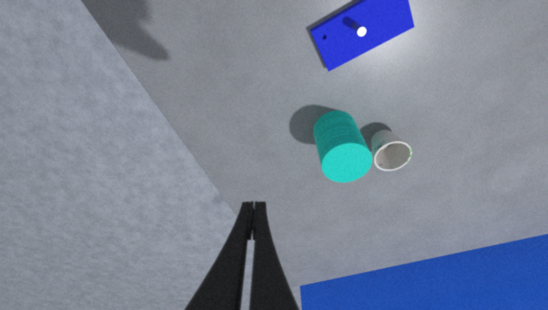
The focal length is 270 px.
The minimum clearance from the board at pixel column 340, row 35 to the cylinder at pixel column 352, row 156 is 57 mm.
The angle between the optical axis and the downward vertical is 36 degrees.
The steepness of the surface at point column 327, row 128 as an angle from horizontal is 90 degrees.
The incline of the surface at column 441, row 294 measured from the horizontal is 90 degrees.
